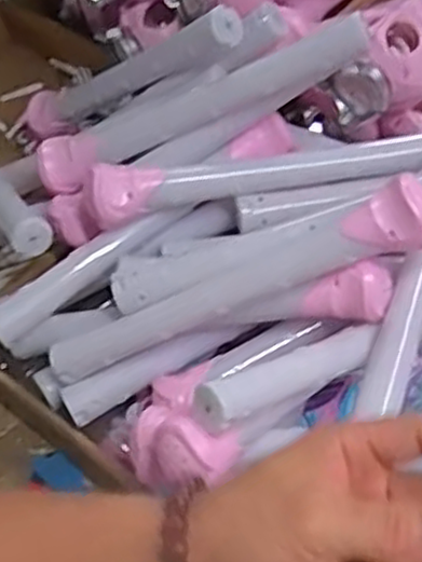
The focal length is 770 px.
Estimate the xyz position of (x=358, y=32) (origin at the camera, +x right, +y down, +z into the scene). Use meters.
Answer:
(0.114, -0.192, 0.589)

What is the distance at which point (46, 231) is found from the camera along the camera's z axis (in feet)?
2.187

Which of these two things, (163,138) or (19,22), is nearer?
(163,138)

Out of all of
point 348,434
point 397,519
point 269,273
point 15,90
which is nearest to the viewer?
point 397,519

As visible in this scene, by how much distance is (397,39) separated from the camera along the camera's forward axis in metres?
0.689

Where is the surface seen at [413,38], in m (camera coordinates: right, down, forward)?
(0.183, -0.219, 0.684)

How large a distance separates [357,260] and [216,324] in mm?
117

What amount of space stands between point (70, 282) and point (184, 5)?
317 millimetres

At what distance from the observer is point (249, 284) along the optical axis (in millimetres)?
569

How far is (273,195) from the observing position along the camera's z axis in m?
0.651

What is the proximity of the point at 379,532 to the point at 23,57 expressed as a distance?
0.840m

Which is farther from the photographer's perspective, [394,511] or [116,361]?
[116,361]

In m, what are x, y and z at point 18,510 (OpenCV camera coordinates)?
(-0.077, 0.093, 0.320)

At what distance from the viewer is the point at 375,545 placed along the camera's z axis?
0.911ft

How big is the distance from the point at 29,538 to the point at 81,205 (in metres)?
0.392

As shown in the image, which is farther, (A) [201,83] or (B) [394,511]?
(A) [201,83]

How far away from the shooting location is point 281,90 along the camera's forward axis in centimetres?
63.4

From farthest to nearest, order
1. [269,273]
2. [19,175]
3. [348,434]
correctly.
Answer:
[19,175] → [269,273] → [348,434]

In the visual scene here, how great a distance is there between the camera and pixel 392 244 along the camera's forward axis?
0.526 meters

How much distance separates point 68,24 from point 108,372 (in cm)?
52.1

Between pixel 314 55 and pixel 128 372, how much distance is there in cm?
28.9

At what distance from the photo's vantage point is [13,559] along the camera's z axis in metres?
0.313

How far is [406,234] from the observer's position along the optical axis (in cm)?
52.1
